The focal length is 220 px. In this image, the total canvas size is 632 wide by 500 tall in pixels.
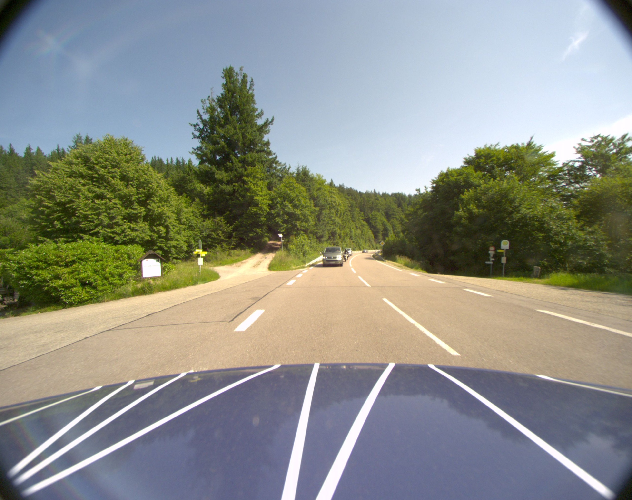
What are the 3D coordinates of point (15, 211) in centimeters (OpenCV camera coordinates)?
(-7886, -1059, 5801)

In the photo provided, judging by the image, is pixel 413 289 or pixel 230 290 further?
pixel 230 290

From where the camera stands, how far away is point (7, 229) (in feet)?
157

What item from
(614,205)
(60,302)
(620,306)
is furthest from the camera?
(614,205)

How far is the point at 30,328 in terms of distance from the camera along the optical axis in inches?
308

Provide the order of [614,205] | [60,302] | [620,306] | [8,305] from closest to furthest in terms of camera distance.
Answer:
1. [620,306]
2. [60,302]
3. [8,305]
4. [614,205]

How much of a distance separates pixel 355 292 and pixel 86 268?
14889mm

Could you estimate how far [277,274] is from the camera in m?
17.3

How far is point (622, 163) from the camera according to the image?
2277 centimetres

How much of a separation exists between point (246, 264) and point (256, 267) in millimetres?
2690

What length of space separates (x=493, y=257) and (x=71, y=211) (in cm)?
3181

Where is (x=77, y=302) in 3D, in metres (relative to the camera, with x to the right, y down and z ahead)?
(-12.57, 2.62, 11.65)

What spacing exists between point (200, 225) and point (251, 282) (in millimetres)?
19316

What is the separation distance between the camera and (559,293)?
32.0ft

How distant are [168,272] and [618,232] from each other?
3734 centimetres

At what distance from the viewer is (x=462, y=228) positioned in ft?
67.9

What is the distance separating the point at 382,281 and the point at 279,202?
74.8 ft

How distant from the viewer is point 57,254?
1143 cm

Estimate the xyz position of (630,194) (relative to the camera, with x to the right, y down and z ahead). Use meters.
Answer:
(25.82, -4.73, 18.29)

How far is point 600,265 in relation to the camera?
1439 cm

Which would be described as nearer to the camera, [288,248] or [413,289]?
[413,289]

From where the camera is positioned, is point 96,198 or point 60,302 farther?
point 96,198

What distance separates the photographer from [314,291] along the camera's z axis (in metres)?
9.21
